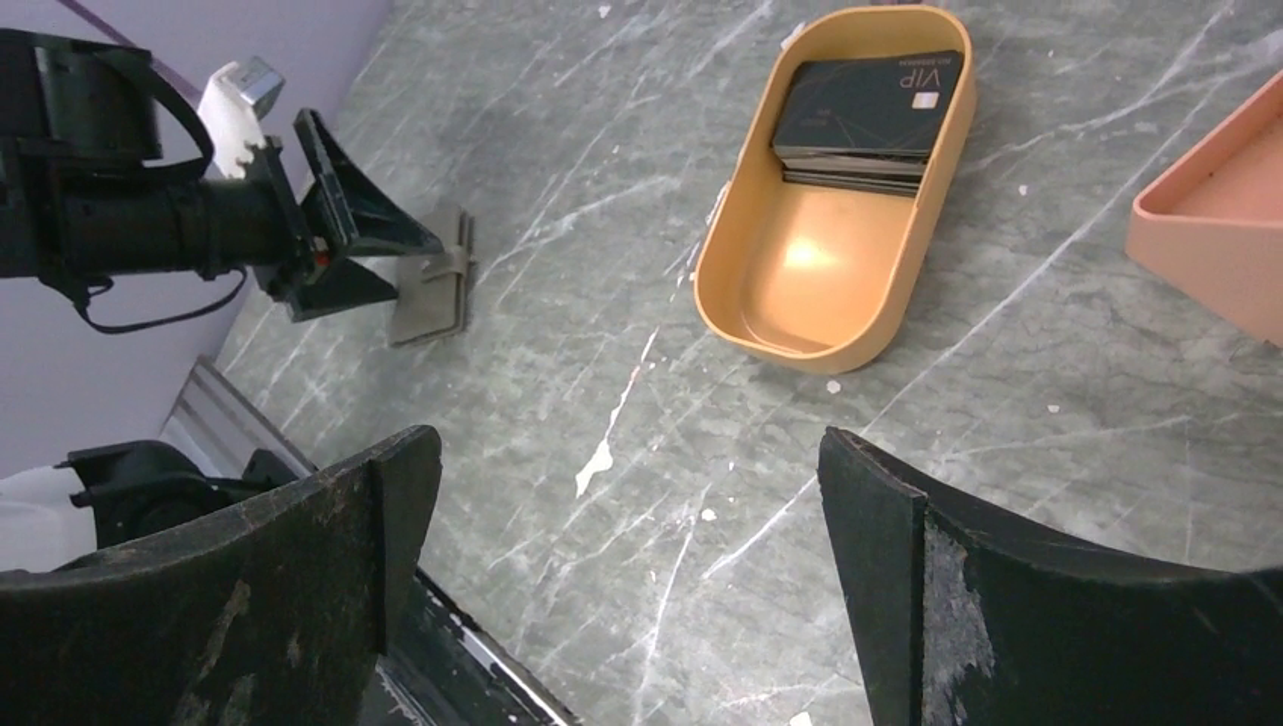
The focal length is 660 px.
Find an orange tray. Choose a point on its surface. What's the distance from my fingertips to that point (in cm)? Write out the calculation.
Where the fingertips would meet: at (627, 442), depth ~ 14.9 cm
Orange tray: at (813, 253), depth ~ 36.1 cm
Ahead = object depth - fingertip depth = 36.1 - 14.9 = 21.2 cm
Right of the fingertips ~ 9.4 cm
Down from the fingertips ~ -7.7 cm
Straight-line distance = sqrt(ahead**2 + right**2 + down**2) = sqrt(21.2**2 + 9.4**2 + (-7.7)**2) = 24.4 cm
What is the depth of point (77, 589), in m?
0.057
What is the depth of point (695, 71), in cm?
44.8
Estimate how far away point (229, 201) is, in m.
0.398
